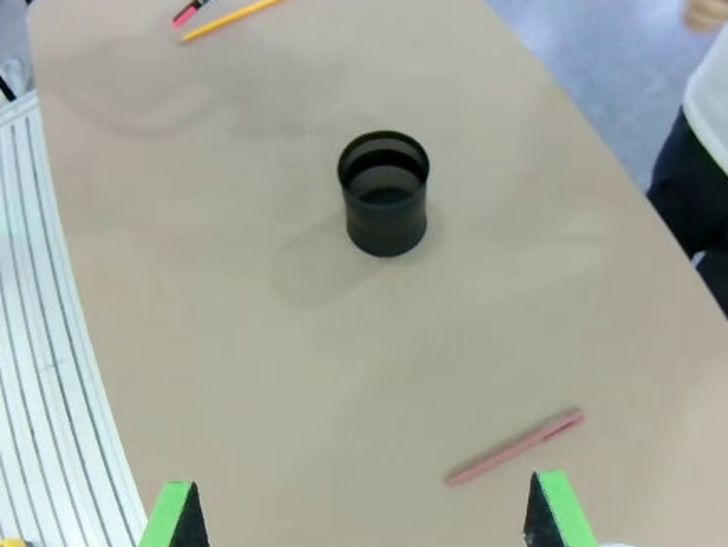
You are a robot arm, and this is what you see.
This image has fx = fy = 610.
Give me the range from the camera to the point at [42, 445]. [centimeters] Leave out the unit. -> 68
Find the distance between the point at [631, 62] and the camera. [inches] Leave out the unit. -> 75
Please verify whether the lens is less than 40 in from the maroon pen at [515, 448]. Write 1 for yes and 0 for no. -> 1
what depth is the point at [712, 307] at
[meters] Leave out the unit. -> 0.56
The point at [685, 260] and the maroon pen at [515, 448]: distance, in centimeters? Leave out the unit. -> 27
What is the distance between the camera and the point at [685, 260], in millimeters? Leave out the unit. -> 583
